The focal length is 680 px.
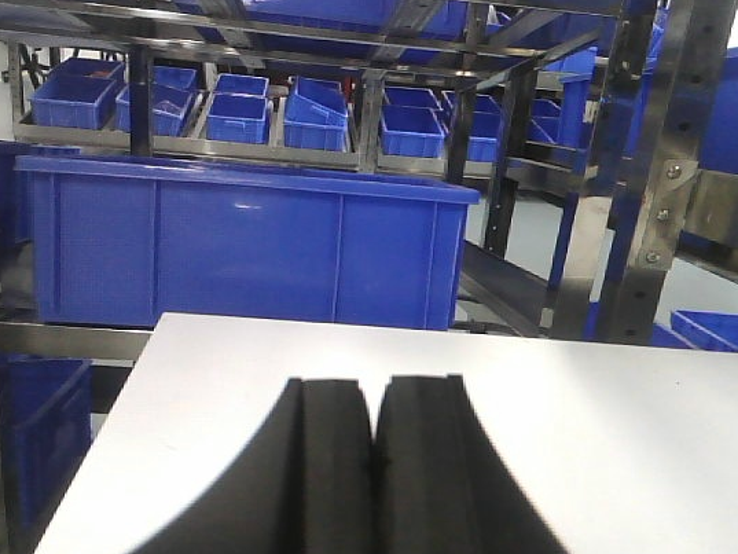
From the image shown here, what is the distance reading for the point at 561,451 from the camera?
50.4 centimetres

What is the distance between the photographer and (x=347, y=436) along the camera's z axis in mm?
97

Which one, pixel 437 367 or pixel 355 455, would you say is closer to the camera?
pixel 355 455

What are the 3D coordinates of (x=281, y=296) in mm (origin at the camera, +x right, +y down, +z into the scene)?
(-93, 20, 719)

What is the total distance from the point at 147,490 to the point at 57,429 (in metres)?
0.737

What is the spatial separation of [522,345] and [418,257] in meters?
0.144

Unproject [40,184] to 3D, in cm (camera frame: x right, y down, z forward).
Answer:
(-32.5, -9.2, 67.7)

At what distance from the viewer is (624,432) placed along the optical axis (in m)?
0.536

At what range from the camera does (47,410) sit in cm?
101.7

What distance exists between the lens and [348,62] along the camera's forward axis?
1174 millimetres

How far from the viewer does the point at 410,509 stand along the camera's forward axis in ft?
0.267

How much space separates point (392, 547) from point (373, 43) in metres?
1.019

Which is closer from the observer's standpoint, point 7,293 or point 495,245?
point 7,293

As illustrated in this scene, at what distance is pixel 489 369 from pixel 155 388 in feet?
0.927

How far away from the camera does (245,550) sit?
71 millimetres

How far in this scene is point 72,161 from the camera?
2.190ft

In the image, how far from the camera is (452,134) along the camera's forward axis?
54.89 inches

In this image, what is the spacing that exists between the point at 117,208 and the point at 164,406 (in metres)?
0.262

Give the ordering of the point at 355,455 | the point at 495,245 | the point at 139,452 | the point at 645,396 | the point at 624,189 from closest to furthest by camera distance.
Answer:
1. the point at 355,455
2. the point at 139,452
3. the point at 645,396
4. the point at 624,189
5. the point at 495,245

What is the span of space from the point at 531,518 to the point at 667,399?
57.0 centimetres

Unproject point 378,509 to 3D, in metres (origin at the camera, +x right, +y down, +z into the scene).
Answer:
(0.001, 0.028, 0.084)

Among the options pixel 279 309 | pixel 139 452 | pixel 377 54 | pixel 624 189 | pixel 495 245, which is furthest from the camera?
pixel 495 245

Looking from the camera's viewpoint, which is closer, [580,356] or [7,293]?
[580,356]
